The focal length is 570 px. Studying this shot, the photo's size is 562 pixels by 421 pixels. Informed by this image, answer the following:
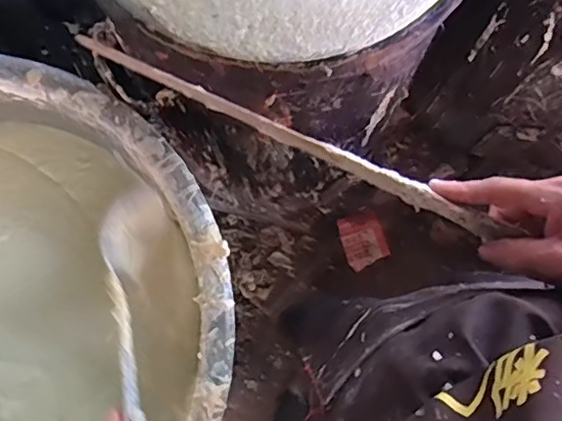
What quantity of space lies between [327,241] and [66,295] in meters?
0.78

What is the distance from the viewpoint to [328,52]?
0.47 m

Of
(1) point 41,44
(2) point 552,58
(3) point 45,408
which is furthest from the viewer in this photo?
(1) point 41,44

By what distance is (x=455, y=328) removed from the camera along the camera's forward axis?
332 millimetres

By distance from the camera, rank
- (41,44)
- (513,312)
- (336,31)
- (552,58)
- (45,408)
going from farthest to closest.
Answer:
(41,44) → (552,58) → (45,408) → (336,31) → (513,312)

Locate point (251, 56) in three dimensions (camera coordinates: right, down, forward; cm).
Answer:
(-2.4, -12.8, 47.5)

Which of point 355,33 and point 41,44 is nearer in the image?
point 355,33

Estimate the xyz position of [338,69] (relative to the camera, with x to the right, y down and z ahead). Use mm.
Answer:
(50, -121, 491)

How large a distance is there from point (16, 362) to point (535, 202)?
0.56 meters

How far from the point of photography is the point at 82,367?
0.63 meters

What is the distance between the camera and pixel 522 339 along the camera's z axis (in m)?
0.32

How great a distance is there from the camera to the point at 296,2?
18.78 inches

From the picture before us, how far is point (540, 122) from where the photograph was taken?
906mm

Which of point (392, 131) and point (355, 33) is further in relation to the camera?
point (392, 131)

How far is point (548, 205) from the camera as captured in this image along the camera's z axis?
358 mm

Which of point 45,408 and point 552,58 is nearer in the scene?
point 45,408

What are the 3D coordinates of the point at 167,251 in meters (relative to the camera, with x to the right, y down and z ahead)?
(-0.127, 0.046, 0.635)

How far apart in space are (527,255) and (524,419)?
0.18 m

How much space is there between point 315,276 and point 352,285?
0.311 feet

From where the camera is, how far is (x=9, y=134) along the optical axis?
2.304 feet

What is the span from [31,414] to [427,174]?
877 mm

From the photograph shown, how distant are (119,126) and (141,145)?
0.03m

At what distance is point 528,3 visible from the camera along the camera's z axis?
2.218ft
